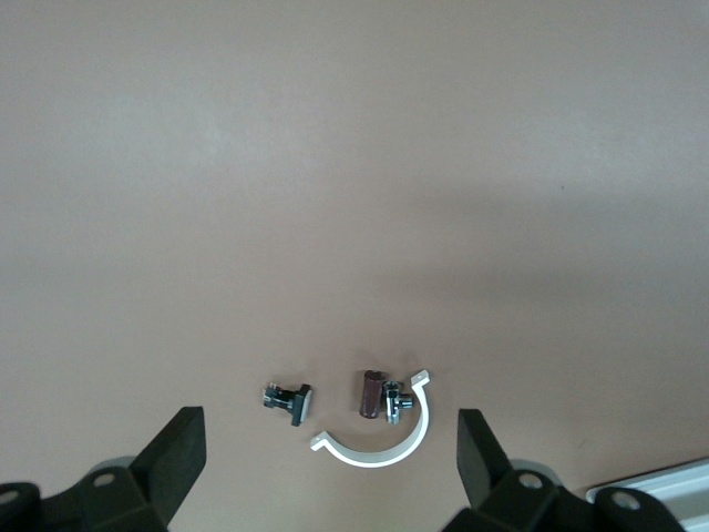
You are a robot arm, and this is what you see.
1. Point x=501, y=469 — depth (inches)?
4.6 inches
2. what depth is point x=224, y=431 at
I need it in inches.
25.0 inches
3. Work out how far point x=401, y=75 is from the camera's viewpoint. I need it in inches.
20.5 inches
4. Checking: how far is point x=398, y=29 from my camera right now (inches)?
20.0 inches
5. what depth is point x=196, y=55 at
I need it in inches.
20.2 inches
